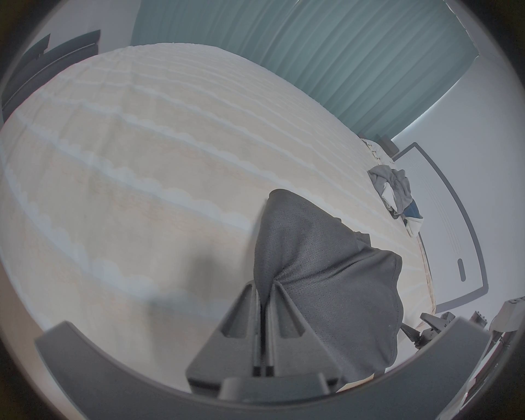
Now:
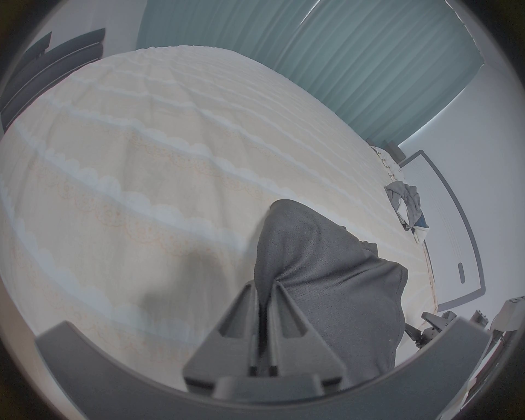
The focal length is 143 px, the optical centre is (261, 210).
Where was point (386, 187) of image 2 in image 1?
[370, 171]
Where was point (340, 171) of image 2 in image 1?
[291, 137]
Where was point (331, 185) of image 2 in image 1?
[266, 143]
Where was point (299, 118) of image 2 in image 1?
[255, 93]
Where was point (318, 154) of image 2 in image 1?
[260, 118]
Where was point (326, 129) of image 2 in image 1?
[293, 107]
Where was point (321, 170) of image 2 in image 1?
[256, 129]
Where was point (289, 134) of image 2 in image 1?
[225, 100]
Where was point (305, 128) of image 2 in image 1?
[257, 100]
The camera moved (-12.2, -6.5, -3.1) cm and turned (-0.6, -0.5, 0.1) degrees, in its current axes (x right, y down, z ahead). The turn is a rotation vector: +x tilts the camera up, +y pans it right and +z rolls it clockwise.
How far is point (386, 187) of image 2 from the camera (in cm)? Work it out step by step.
Match in image 1: (370, 171)
Lens distortion: too large to triangulate
Depth ~ 53.5 cm
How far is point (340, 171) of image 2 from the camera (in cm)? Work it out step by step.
Match in image 1: (291, 137)
Lens distortion: too large to triangulate
Depth ~ 30.7 cm
